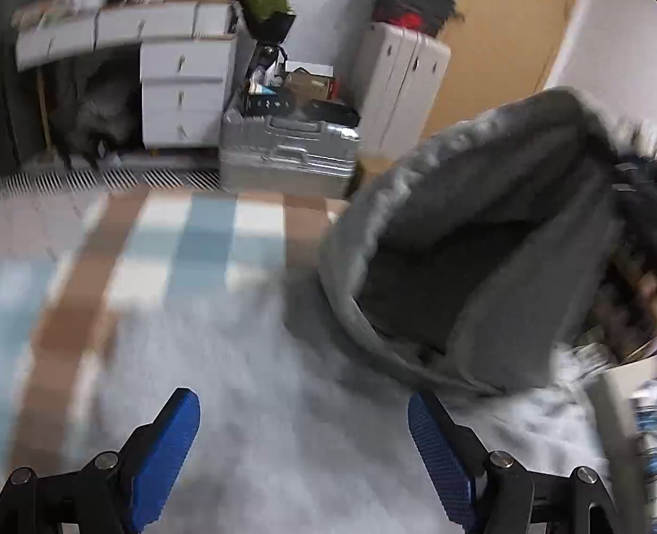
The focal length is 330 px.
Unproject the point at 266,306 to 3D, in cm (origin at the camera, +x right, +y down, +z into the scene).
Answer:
(-5.8, 3.7, 30.5)

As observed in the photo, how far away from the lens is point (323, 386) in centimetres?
26.2

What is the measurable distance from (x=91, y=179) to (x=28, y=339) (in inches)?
45.19

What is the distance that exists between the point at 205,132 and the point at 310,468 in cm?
128.4

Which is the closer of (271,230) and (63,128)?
(271,230)

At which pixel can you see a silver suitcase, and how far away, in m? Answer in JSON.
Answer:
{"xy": [287, 153], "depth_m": 1.059}

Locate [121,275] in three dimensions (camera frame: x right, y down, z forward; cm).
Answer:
(-22.0, 0.3, 30.3)

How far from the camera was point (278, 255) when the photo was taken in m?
0.385

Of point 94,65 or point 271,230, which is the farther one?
point 94,65

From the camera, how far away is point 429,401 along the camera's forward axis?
0.101 metres

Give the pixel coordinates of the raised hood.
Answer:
[480,271]

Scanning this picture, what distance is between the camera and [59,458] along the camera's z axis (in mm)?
159

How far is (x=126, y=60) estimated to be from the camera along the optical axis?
1.067 metres

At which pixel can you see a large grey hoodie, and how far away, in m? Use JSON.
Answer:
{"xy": [282, 457], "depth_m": 0.213}

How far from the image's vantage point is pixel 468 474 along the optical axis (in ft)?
0.215

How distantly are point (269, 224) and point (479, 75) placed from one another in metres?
1.765

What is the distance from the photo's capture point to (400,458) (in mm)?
228

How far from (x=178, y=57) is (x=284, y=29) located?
17.05 inches

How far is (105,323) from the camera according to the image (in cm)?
25.8

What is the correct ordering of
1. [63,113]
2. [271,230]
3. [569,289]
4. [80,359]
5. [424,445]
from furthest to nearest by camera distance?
[63,113]
[271,230]
[80,359]
[569,289]
[424,445]
